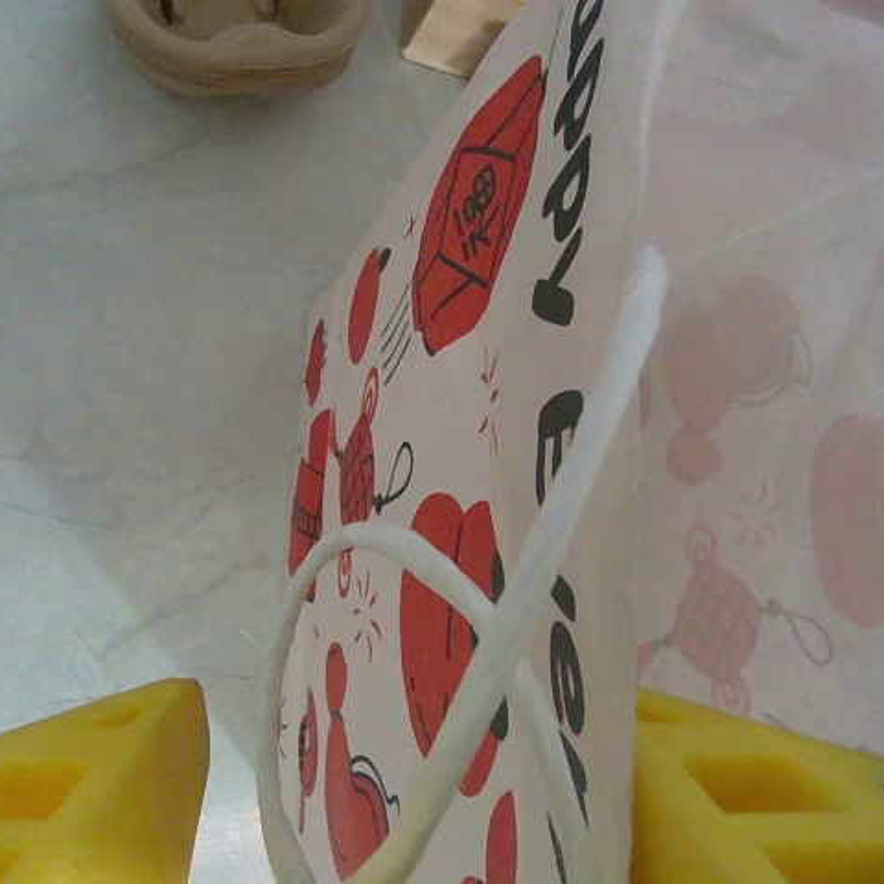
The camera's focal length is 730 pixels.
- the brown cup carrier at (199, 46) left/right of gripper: Left
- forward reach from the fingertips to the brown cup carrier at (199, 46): 231 mm
